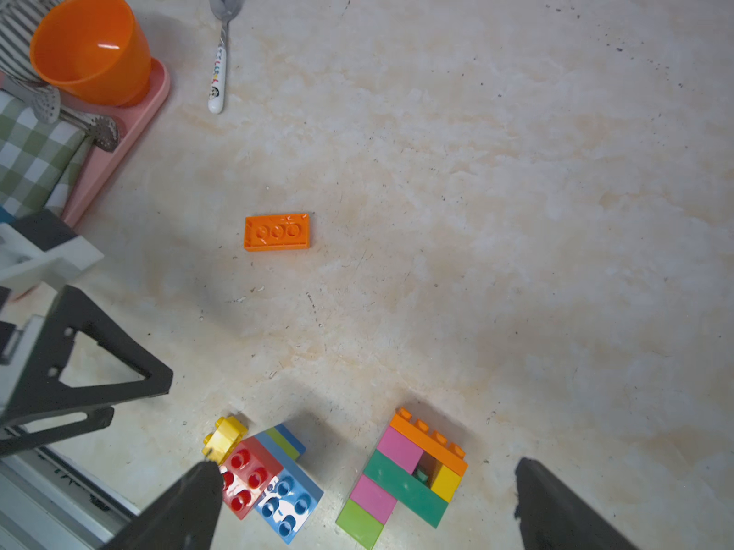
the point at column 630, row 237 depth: 28.1 centimetres.
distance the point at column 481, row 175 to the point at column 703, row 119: 21.8 centimetres.
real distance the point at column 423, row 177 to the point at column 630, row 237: 19.6 centimetres.
